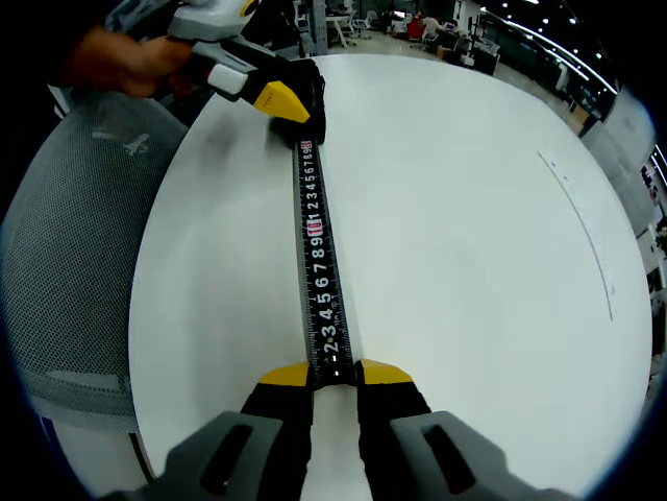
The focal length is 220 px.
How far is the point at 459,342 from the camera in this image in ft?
0.42

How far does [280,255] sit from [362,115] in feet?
0.69

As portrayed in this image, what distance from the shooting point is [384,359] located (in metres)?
0.13

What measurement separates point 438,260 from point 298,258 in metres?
0.10

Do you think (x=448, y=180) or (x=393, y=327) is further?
(x=448, y=180)

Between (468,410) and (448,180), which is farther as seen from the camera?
(448,180)

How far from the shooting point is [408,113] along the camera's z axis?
24.2 centimetres

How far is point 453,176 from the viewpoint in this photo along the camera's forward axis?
0.19 m

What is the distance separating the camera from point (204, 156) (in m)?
0.22

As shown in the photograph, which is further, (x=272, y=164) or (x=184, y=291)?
(x=272, y=164)

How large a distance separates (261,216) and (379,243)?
100 millimetres

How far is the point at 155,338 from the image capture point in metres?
0.13

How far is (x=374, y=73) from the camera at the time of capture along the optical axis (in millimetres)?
318

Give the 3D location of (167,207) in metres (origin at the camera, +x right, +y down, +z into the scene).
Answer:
(-0.193, -0.058, 0.192)

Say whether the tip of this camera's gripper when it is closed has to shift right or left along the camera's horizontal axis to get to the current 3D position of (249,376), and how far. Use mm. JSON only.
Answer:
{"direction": "left", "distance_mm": 63}

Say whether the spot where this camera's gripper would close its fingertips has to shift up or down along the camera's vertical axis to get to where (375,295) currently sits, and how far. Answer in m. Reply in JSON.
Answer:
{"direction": "up", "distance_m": 0.036}

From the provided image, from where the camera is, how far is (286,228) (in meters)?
0.17

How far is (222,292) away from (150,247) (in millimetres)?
118

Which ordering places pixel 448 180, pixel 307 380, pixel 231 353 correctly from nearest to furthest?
1. pixel 307 380
2. pixel 231 353
3. pixel 448 180

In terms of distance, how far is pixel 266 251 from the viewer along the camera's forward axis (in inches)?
6.40

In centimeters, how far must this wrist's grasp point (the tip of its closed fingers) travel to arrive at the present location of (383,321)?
3.5

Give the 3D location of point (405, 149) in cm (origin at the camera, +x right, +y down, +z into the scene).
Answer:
(7.4, -11.5, 20.7)

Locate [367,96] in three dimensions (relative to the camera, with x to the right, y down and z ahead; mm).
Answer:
(46, -243, 265)

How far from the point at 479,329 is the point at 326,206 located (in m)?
0.15

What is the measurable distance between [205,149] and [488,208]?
0.34 meters

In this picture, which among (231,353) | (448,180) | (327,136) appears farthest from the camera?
(327,136)

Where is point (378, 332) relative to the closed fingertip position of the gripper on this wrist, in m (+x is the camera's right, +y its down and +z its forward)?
(0.023, -0.014, 0.010)
